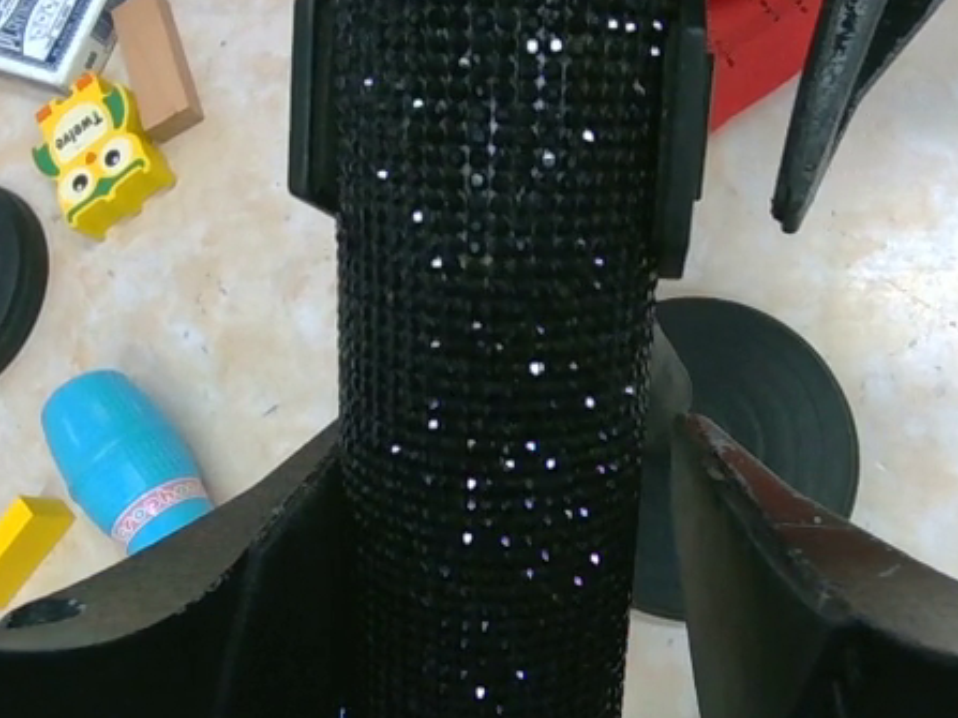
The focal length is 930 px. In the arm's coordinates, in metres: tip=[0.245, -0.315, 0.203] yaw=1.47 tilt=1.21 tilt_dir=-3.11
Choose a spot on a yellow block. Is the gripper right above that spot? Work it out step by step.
Yellow block: at (22, 539)
Going straight down, the gripper lands at: (520, 439)
Gap right in the image ≈ -0.267 m
Gap up in the image ≈ 0.003 m
Image right, in the arm's axes = (cos(yaw), sin(yaw)) = (cos(1.47), sin(1.47)) = (0.101, 0.995)
Image up, in the arm's axes = (-sin(yaw), cos(yaw)) = (-0.995, 0.101)
Move = gap right * image right + gap up * image up = -0.267 * (0.101, 0.995) + 0.003 * (-0.995, 0.101) = (-0.030, -0.265) m
Goal = tip + move = (0.245, -0.315) + (-0.030, -0.265) = (0.215, -0.580) m
Length of the move = sqrt((-0.030)^2 + (-0.265)^2) = 0.267 m
Lined up (within 0.02 m)? 0.267 >= 0.02, so no
